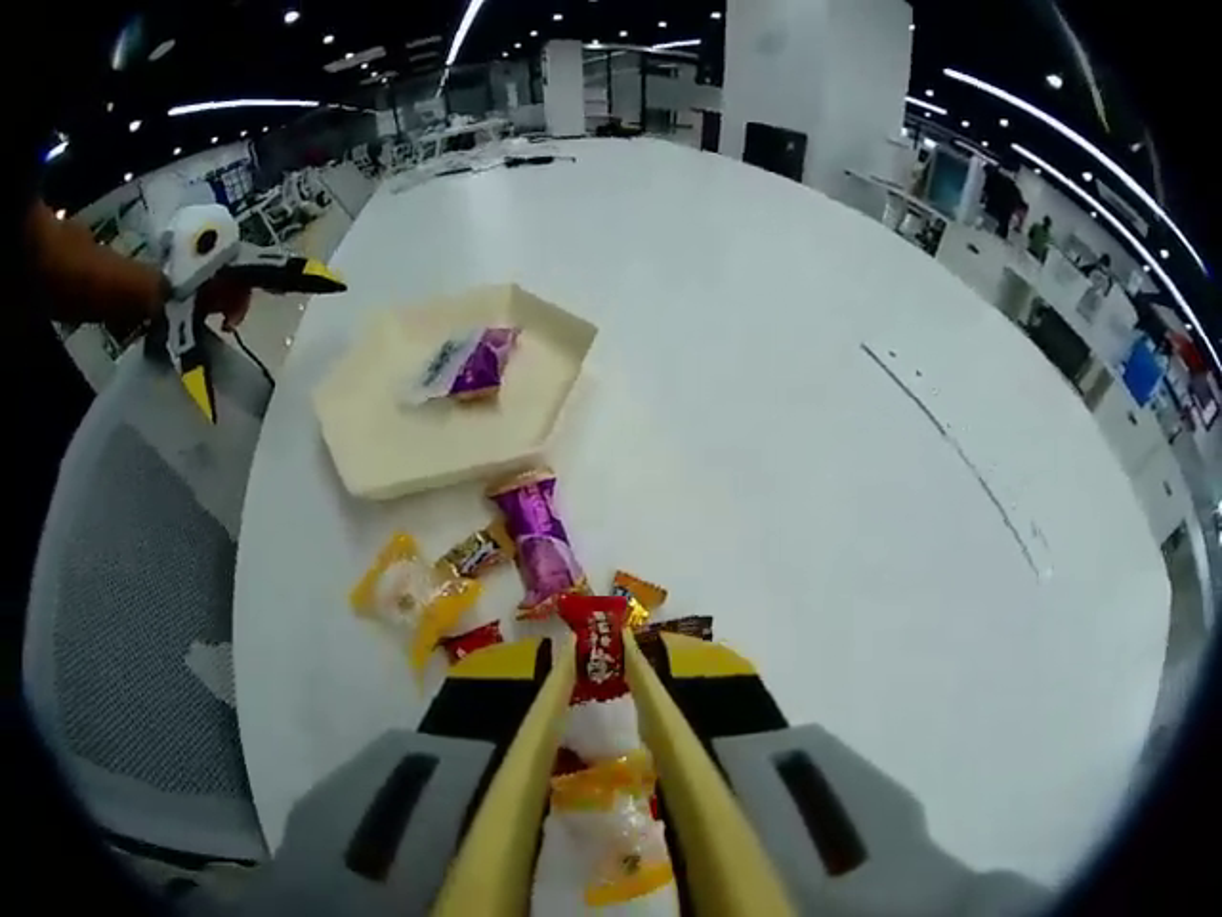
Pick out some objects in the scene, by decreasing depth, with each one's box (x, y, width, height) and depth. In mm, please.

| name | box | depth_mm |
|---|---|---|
| black monitor | [743, 122, 65, 59] | 1814 |
| purple wrapped snack | [403, 327, 116, 80] | 268 |
| beige hexagonal tray | [313, 285, 285, 216] | 250 |
| purple wrapped snack | [487, 468, 101, 151] | 188 |
| yellow wrapped candy | [349, 531, 132, 145] | 170 |

